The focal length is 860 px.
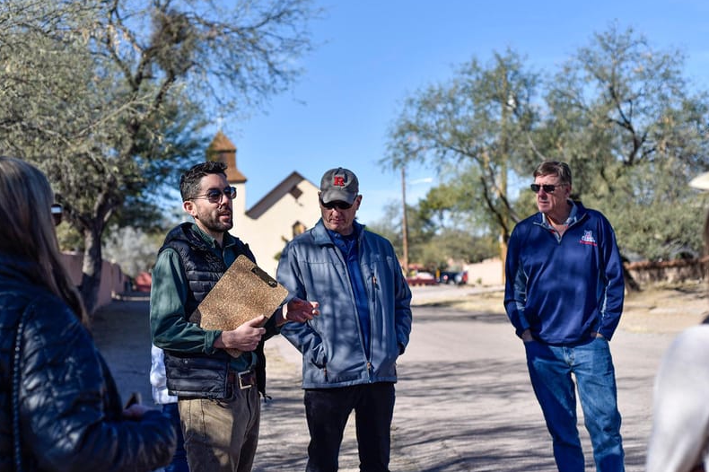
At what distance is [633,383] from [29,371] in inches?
408

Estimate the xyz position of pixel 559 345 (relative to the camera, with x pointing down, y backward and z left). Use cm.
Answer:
(68, -531, -127)

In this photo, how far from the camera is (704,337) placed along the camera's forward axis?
190 centimetres

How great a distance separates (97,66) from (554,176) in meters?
13.8

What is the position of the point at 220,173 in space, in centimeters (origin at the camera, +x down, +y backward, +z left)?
(-32, -443, 70)

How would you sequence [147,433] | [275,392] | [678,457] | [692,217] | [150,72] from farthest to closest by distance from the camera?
[692,217] > [150,72] > [275,392] > [147,433] > [678,457]

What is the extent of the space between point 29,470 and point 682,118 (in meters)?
29.9

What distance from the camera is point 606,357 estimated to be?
5.23 metres

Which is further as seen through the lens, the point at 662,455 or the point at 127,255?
the point at 127,255

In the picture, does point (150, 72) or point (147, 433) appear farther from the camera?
point (150, 72)

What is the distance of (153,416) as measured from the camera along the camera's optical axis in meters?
2.48

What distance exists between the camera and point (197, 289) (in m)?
4.16

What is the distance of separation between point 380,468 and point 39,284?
274 cm

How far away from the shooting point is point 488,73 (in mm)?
30395

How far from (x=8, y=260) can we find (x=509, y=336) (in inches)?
712

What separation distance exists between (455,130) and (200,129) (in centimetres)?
967

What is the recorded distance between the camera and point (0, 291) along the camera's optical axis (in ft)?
7.40

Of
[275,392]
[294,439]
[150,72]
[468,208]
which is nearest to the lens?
[294,439]

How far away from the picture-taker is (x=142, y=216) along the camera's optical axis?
1246 inches

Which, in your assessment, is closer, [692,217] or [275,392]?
[275,392]

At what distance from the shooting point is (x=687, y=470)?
196cm

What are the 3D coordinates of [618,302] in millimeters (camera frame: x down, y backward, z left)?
(411, -5288, -1623)

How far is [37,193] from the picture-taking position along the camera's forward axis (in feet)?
7.80
